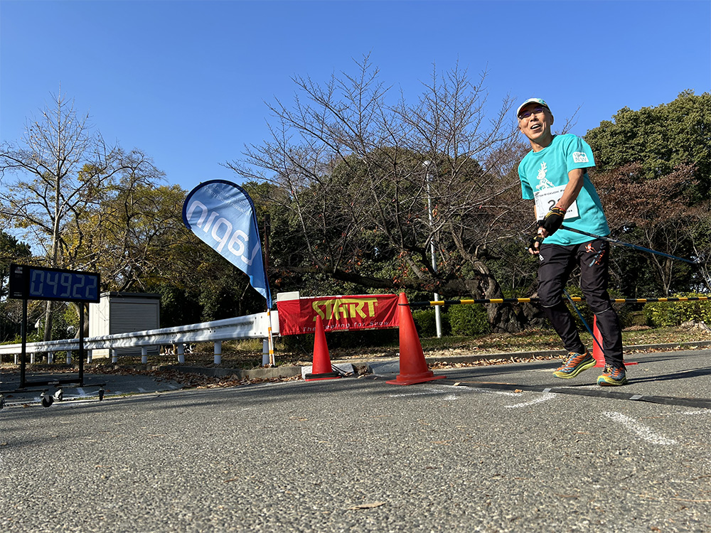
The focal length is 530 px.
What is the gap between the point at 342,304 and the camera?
10625 millimetres

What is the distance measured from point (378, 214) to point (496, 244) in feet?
18.1

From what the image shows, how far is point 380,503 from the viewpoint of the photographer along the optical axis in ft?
6.12

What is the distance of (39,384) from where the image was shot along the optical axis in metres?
6.41

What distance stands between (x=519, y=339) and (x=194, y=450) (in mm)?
12005

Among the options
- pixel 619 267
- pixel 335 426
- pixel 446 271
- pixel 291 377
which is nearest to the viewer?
pixel 335 426

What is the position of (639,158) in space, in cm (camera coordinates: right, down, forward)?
(1510, -573, 2838)

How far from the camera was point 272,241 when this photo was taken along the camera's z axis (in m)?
23.3

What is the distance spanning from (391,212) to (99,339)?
8.64 meters

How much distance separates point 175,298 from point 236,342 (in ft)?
36.6

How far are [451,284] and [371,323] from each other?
6901 mm

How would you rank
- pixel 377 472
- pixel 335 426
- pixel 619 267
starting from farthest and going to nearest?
pixel 619 267 → pixel 335 426 → pixel 377 472

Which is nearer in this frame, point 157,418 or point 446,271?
point 157,418

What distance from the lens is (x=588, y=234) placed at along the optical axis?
4.43 metres

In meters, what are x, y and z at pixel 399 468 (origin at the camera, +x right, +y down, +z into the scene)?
(0.19, 0.86, 2.28)

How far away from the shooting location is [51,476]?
2.44 metres

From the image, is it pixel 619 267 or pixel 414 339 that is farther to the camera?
pixel 619 267

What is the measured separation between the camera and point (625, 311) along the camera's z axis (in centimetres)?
1995

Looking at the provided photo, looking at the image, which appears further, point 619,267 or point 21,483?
point 619,267

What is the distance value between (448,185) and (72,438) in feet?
33.5

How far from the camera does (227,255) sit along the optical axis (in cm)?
1010

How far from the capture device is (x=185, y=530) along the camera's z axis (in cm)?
170

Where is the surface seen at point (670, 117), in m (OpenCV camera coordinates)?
(17.22, -8.14, 29.16)
